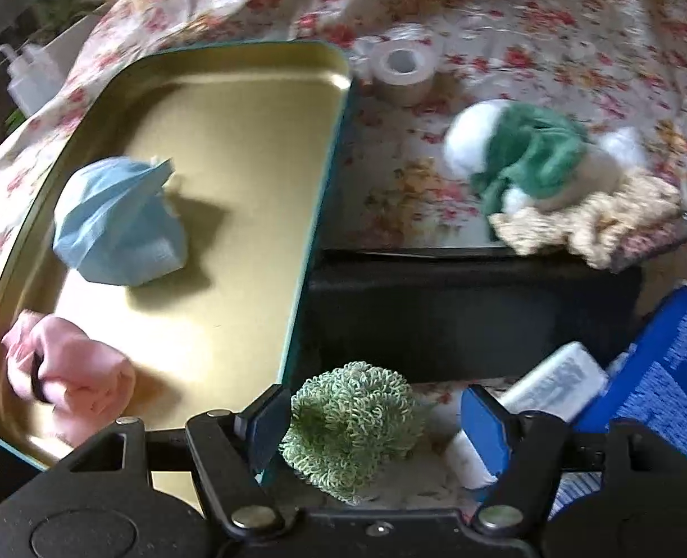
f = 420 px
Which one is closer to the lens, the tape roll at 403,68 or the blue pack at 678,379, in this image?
The blue pack
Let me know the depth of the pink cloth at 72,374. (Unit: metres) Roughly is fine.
~0.17 metres
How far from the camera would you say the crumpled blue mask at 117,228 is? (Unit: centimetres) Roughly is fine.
~21 centimetres
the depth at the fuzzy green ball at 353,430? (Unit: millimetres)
~135 millimetres
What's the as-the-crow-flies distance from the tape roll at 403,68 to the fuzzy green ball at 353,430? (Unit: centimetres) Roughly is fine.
~24 centimetres
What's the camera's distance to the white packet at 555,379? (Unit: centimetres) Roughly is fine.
~16 centimetres
